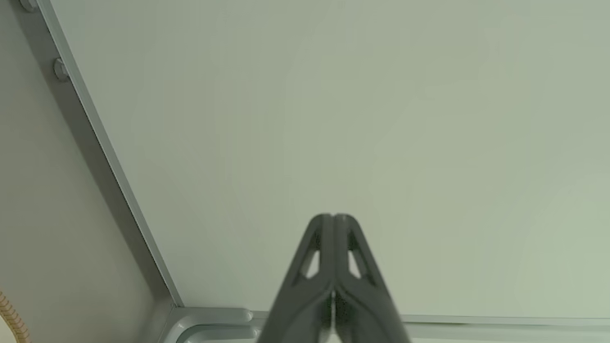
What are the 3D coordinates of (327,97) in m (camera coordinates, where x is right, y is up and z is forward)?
(0.034, 0.106, 0.587)

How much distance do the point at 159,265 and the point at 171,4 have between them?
513mm

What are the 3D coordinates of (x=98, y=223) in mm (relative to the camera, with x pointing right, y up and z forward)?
(-382, -98, 752)

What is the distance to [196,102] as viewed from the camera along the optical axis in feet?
2.023

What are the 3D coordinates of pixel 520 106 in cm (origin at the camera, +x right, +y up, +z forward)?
(30.4, 9.1, 55.5)

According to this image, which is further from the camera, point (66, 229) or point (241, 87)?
point (66, 229)

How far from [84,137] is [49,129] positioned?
81 millimetres

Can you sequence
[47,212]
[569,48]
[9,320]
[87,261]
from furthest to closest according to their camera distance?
[87,261]
[47,212]
[569,48]
[9,320]

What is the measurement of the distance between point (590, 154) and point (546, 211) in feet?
0.383

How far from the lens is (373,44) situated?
0.540 metres

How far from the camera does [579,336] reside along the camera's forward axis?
0.797 m

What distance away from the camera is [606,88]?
1.713 feet

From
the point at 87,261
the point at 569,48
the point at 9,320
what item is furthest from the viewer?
the point at 87,261

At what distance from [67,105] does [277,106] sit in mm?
374

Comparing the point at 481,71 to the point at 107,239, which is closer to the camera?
the point at 481,71

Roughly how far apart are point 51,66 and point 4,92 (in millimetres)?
111

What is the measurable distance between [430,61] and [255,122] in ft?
0.869

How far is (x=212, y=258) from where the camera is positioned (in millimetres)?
792

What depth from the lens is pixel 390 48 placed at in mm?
539

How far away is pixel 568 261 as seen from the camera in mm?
696

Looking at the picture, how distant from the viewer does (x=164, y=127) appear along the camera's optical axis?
2.116 feet

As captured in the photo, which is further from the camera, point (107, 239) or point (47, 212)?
point (107, 239)

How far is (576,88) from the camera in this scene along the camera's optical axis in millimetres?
530
